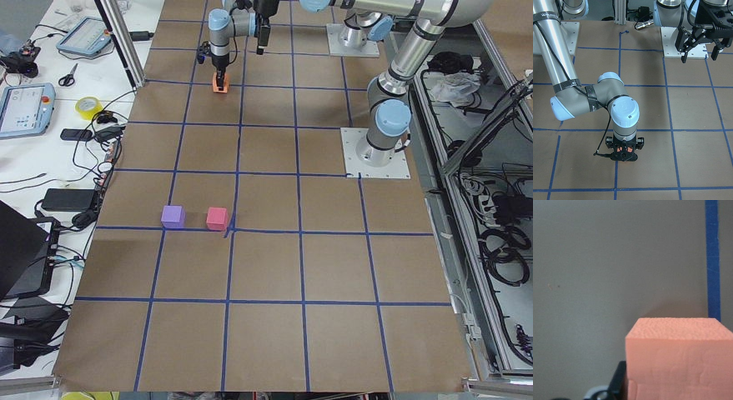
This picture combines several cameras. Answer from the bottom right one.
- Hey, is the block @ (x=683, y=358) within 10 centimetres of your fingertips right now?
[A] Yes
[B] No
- A
